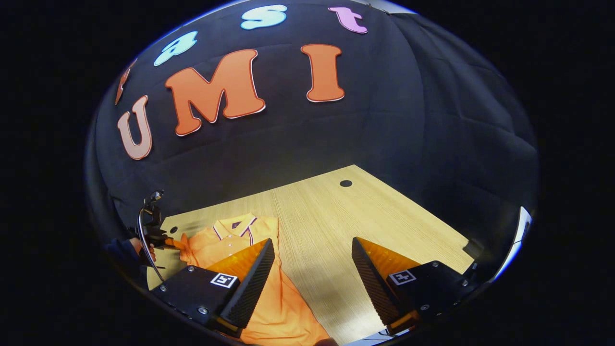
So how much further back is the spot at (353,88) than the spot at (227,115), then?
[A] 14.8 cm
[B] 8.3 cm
[B] 8.3 cm
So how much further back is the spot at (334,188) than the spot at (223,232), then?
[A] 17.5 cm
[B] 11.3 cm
[A] 17.5 cm
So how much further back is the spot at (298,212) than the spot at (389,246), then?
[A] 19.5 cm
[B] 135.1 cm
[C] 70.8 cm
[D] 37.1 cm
[A] 19.5 cm
